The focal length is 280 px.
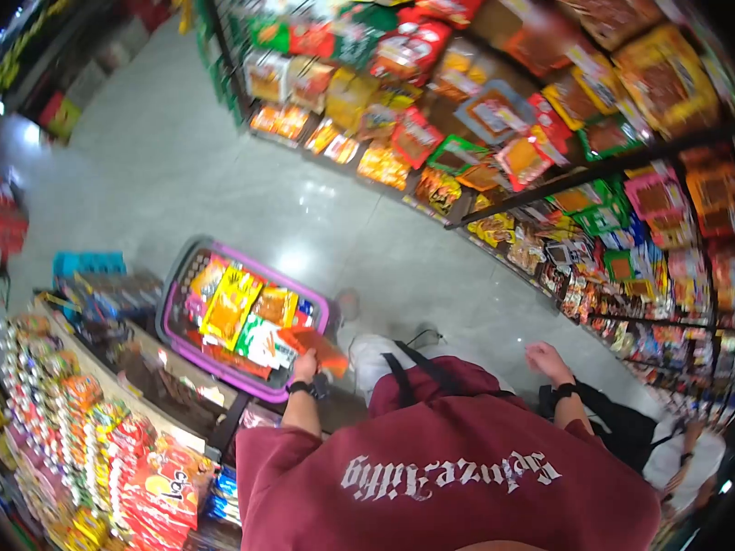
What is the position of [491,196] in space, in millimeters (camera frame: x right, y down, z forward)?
(615, -386, 1256)

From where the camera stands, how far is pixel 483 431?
0.948 feet

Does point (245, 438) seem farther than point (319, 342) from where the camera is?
No

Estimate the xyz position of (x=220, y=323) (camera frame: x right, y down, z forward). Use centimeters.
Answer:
(-54.6, 18.0, 94.1)

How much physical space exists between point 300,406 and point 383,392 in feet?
0.571

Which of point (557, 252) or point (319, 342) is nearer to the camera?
point (319, 342)

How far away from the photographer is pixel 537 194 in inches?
32.73

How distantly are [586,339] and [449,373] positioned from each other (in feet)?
5.537

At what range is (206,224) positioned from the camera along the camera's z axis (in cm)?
123.1

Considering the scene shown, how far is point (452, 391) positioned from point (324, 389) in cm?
27.3

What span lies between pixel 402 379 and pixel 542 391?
327 mm

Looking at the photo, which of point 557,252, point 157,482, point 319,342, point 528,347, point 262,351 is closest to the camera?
point 157,482

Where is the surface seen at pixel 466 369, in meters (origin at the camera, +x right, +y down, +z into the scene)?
(0.215, 0.203, 0.558)

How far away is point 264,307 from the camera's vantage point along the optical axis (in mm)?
1012

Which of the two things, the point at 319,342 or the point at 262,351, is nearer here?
the point at 319,342

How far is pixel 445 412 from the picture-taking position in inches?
13.97

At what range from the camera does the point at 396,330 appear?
137.0 cm

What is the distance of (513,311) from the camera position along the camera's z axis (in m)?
1.476

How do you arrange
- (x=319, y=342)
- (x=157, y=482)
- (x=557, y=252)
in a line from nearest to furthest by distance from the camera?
(x=157, y=482), (x=319, y=342), (x=557, y=252)

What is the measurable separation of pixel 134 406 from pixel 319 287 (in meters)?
0.994

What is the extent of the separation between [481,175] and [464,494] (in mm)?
1200

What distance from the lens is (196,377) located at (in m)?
0.772

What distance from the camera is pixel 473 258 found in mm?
1463
